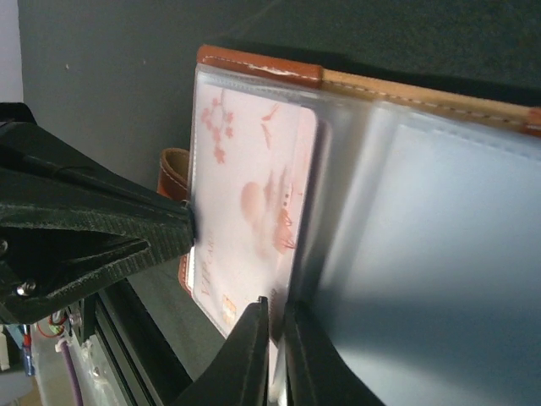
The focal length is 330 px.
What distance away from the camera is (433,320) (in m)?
0.072

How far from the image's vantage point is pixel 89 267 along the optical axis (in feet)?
0.420

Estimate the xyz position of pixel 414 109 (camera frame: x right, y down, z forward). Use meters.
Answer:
(0.031, -0.020, 0.069)

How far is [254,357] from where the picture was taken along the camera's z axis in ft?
0.214

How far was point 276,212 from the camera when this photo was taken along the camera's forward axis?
88 millimetres

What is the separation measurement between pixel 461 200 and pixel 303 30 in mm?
60

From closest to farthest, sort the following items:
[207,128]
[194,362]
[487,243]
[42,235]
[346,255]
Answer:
[487,243]
[346,255]
[207,128]
[42,235]
[194,362]

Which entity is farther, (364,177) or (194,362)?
(194,362)

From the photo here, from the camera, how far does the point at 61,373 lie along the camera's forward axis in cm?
45.1

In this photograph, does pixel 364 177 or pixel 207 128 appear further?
pixel 207 128

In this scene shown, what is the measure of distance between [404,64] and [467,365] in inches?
2.54

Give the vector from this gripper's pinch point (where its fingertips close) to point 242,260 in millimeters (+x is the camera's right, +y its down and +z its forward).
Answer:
(-11, -16, 9)

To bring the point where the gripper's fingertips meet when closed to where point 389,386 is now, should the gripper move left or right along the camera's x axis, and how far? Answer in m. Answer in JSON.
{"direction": "right", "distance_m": 0.028}

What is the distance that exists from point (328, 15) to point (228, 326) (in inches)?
4.00

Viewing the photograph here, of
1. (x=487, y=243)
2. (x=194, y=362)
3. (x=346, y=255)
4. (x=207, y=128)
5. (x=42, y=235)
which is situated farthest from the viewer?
(x=194, y=362)

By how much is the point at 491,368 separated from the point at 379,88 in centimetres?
6.2

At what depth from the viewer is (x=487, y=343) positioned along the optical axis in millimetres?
64

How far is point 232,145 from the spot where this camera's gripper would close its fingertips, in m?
0.053

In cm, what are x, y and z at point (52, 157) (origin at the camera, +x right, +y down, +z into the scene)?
(-7.8, -1.7, 11.9)

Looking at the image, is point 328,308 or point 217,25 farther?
point 217,25

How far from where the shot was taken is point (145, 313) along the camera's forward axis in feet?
0.712

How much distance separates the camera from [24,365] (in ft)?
2.354

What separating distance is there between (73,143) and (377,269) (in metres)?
0.297

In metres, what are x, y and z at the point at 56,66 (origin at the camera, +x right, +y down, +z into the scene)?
(-0.197, -0.129, 0.305)

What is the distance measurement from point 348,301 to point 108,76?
19.9 centimetres

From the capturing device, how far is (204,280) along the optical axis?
12.6cm

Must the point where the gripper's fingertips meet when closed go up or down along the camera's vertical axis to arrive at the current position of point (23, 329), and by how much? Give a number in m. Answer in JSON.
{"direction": "down", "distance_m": 0.239}
